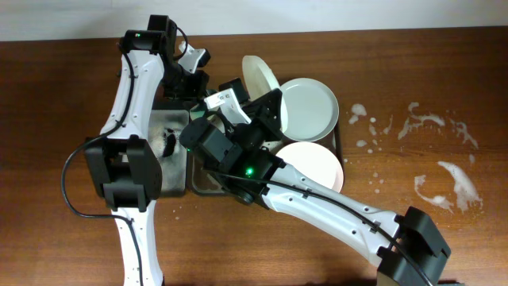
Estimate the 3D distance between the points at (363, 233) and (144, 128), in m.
0.366
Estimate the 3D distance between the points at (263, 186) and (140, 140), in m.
0.196
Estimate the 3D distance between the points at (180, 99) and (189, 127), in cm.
26.6
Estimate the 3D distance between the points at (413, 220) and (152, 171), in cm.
38.4
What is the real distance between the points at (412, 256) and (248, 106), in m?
0.355
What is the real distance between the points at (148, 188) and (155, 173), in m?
0.030
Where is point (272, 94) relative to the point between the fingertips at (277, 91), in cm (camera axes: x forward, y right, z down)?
-1.7, -1.0, 0.8
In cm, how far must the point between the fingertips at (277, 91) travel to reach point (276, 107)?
3.7
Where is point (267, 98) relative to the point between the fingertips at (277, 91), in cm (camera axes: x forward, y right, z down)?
-3.0, -2.1, 1.7
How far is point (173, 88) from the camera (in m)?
0.777
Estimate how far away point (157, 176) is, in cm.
60.5
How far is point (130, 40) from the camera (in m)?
0.646
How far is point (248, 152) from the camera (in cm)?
58.2
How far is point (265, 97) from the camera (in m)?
0.656
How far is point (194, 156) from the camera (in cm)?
56.6
